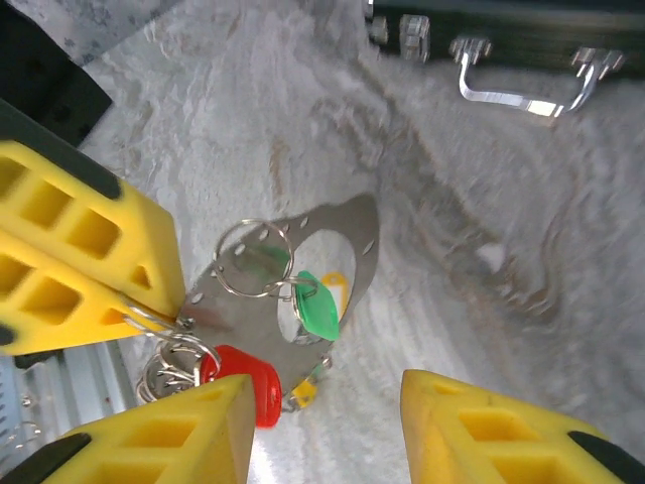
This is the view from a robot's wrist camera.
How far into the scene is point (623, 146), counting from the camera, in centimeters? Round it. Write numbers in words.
twenty-nine centimetres

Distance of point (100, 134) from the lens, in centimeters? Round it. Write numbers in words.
forty-six centimetres

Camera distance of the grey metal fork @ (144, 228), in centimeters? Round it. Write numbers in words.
grey metal fork not found

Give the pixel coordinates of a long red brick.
no long red brick in this image

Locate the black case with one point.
(484, 30)

